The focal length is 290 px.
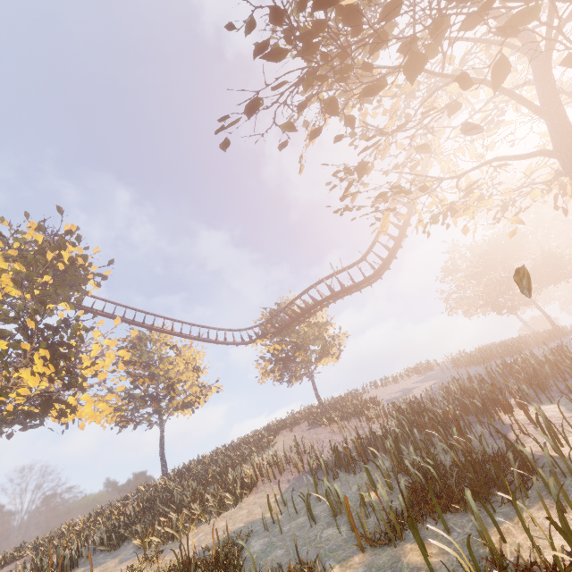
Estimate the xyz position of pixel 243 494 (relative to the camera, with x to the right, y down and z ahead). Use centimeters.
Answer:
(-193, 948, 1299)

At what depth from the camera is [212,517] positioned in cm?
1212

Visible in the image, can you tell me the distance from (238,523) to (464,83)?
1387 centimetres

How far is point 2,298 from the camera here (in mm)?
16672

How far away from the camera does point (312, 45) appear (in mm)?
4930

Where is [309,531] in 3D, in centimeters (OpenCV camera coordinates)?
(64, 658, 768)

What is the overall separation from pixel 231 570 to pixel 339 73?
444 inches

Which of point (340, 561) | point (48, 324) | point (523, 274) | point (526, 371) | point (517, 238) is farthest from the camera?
point (517, 238)

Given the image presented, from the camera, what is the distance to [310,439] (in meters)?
19.8

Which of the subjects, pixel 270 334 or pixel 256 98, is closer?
pixel 256 98

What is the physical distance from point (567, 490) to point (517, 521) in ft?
4.03

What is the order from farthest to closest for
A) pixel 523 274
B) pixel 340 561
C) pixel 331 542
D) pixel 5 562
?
pixel 5 562 → pixel 331 542 → pixel 340 561 → pixel 523 274

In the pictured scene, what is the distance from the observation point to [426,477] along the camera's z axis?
744 cm

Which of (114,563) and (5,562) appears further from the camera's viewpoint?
(5,562)

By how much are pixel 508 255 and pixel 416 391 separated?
19628 mm

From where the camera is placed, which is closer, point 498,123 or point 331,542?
point 331,542

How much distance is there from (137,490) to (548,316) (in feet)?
136

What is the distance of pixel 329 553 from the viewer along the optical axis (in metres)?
6.26

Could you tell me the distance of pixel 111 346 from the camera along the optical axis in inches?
724

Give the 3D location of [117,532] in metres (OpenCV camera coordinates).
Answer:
(-8.68, 12.69, 14.73)

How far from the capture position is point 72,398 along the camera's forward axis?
54.6ft

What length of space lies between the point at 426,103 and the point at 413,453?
1079 cm

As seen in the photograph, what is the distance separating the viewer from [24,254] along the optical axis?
17188mm
